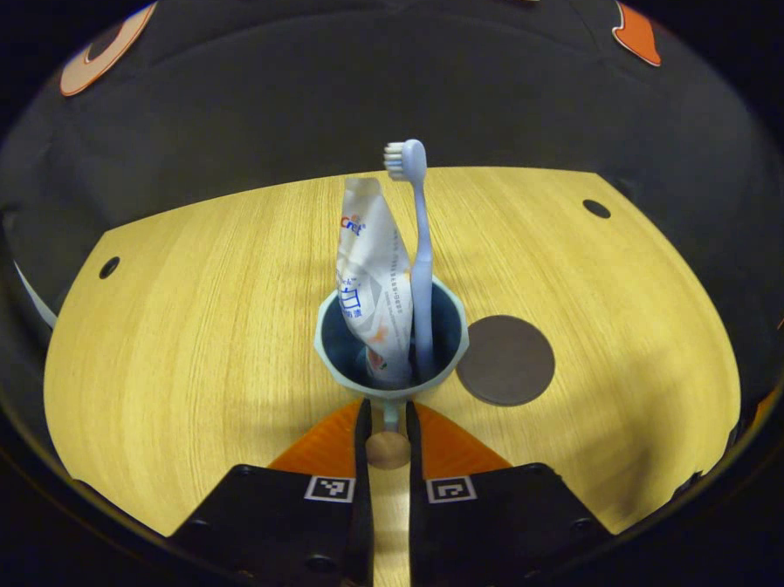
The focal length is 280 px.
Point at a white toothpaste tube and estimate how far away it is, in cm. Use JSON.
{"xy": [377, 276], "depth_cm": 13.7}
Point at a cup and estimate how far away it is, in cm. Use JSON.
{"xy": [447, 326], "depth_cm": 17.7}
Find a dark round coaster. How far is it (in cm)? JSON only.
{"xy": [505, 367], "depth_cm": 22.4}
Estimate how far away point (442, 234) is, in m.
0.34
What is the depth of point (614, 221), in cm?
37.6
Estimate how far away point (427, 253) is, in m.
0.14
